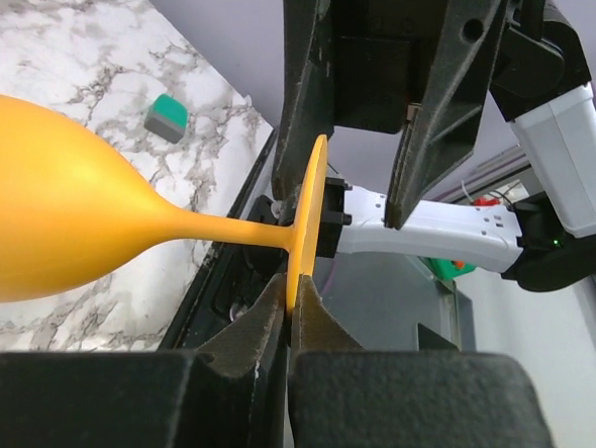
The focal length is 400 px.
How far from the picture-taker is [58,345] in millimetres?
317

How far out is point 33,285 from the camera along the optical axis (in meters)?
0.136

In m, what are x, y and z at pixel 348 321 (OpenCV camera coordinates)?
(0.076, 0.147, 0.596)

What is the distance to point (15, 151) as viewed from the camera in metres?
0.129

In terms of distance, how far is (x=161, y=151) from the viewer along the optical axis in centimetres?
47.9

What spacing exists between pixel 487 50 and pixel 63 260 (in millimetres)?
181

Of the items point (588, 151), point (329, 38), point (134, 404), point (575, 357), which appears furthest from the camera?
point (575, 357)

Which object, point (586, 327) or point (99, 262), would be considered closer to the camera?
point (99, 262)

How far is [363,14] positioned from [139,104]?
0.375 metres

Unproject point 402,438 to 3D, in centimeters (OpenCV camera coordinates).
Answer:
(0.8, 1.6, 2.9)

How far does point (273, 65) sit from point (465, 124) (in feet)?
1.688

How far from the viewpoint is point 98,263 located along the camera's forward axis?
0.140 m

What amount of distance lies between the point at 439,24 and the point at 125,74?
42.9 cm

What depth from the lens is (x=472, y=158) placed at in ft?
2.277

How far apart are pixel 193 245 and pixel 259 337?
1.257ft

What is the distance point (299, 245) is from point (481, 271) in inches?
115.74

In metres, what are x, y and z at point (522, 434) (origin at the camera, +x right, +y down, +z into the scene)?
(0.017, 0.016, 0.029)

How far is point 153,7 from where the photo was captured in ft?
1.919

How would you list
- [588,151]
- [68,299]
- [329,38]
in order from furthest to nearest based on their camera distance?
[68,299]
[588,151]
[329,38]

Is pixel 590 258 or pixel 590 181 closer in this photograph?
pixel 590 181

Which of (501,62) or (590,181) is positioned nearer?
(501,62)

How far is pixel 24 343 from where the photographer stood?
0.992 feet

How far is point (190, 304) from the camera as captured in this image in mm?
418
